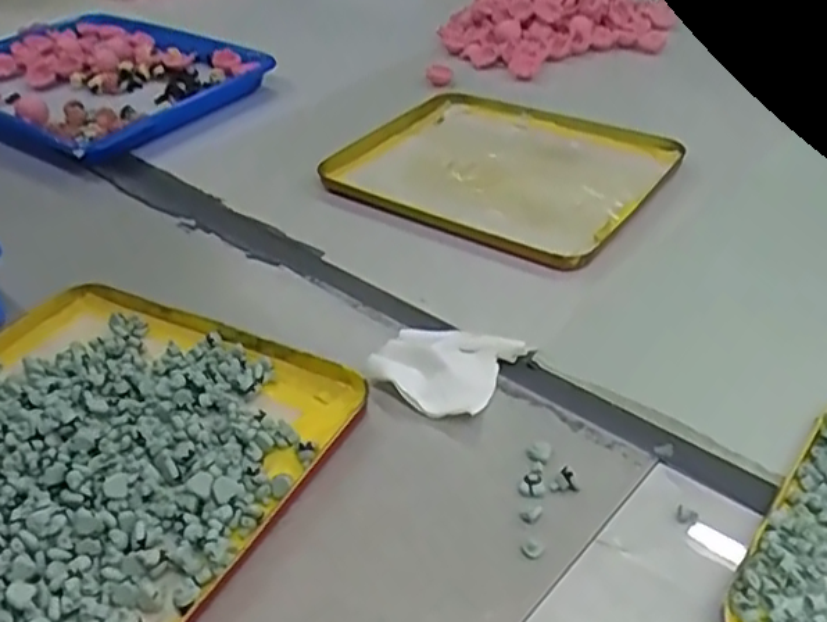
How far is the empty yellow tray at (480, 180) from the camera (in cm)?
64.9
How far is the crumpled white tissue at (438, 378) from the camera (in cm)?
46.2
